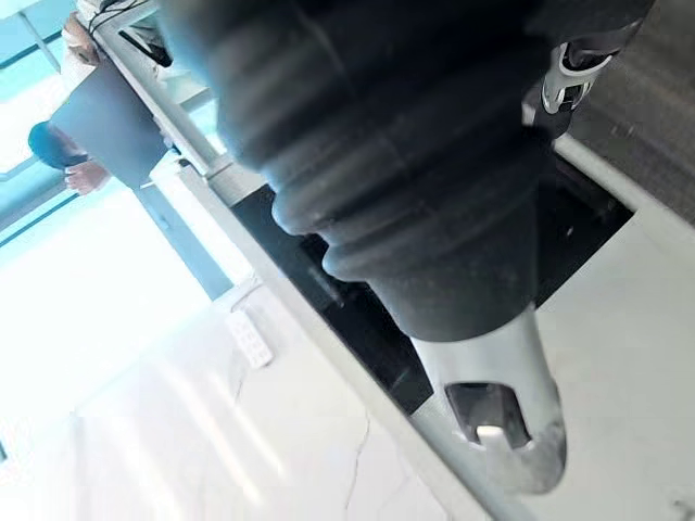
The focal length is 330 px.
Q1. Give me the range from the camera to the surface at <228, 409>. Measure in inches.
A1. 28.4 in

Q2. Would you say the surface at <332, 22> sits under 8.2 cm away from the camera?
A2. no

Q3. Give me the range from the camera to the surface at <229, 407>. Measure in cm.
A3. 72.2 cm

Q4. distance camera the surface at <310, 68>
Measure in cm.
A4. 12.1 cm

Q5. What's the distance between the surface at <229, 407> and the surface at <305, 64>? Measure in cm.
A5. 74.2 cm

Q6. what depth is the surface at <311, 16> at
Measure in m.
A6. 0.113 m

